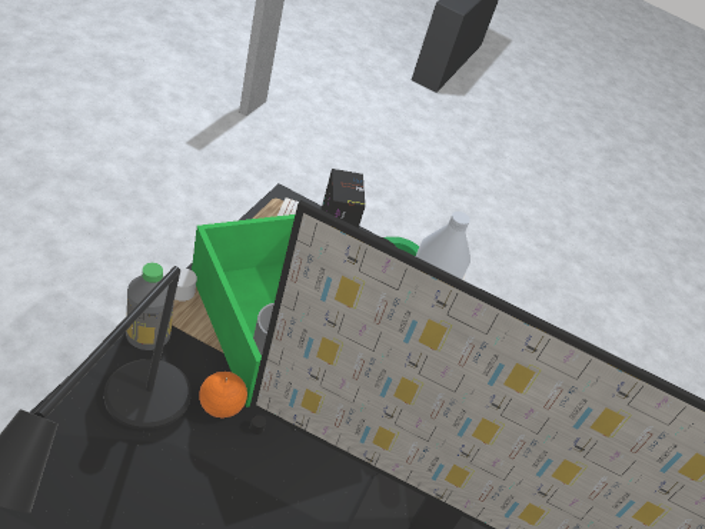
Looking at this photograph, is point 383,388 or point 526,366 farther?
point 383,388

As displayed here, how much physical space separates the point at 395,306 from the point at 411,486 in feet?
1.064

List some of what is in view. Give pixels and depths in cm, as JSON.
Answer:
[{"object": "bottle", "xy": [150, 319], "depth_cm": 121.7}, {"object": "monitor", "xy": [502, 432], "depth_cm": 90.0}]

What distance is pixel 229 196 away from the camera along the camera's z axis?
2666mm

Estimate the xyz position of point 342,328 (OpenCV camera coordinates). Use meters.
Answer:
(-0.012, 0.076, 0.910)

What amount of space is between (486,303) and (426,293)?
0.222 ft

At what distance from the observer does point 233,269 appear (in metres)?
1.429

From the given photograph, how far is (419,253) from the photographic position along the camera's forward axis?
1247mm

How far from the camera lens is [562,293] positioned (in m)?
2.715

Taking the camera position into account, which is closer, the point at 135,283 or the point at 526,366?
the point at 526,366

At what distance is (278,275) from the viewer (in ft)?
4.753

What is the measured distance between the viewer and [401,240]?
1531 mm

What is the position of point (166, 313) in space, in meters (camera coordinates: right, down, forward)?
(-0.266, 0.072, 1.122)

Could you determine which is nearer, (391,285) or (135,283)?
(391,285)

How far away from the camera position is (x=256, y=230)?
137.9 cm

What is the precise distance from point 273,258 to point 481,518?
0.649 metres

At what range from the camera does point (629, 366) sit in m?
0.764

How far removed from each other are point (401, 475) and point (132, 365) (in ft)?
1.538
